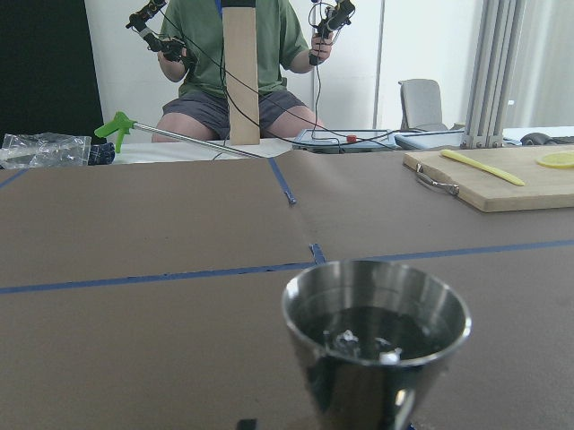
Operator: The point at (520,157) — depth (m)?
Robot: around 0.654 meters
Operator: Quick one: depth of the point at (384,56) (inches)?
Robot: around 104.0 inches
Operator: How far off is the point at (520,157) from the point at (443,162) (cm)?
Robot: around 13.4 centimeters
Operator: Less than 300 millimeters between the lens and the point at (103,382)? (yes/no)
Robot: yes
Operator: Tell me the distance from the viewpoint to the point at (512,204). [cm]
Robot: around 48.0 centimeters
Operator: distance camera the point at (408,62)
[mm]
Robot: around 2676 millimeters
